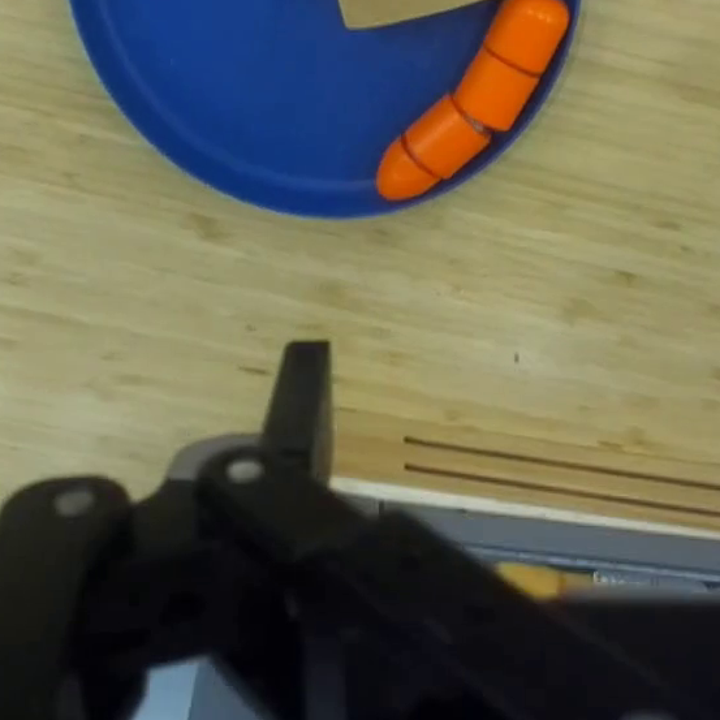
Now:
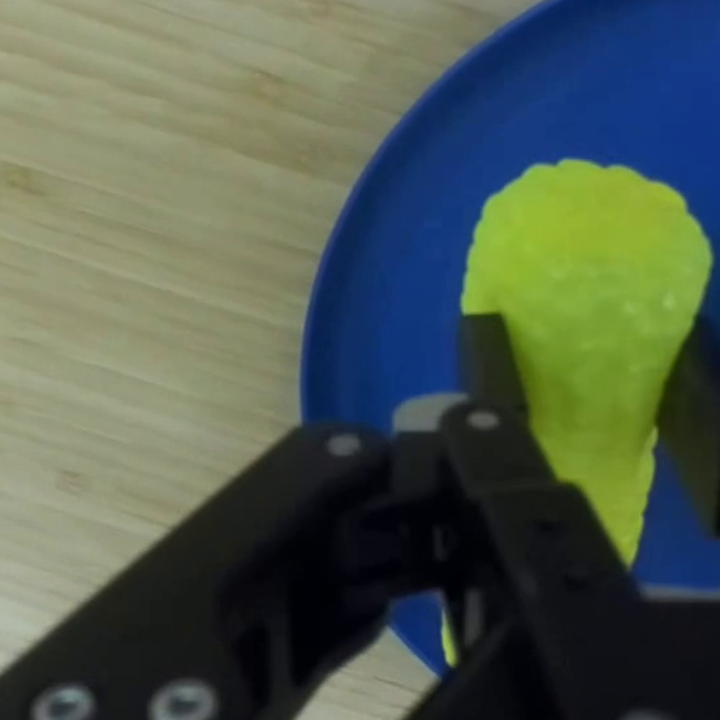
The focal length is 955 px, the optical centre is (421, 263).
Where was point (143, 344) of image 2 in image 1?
out of view
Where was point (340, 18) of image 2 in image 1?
out of view
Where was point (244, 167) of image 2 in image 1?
out of view
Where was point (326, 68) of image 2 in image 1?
out of view
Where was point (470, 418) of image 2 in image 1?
on the gripper
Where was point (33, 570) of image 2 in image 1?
out of view
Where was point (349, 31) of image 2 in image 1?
out of view
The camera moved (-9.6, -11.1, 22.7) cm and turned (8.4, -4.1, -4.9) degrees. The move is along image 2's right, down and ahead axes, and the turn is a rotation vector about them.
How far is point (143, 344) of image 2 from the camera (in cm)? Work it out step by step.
In image 1: out of view, so can't triangulate
Depth ≈ 29.0 cm
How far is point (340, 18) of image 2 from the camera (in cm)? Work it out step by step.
In image 1: out of view, so can't triangulate
Depth ≈ 24.9 cm
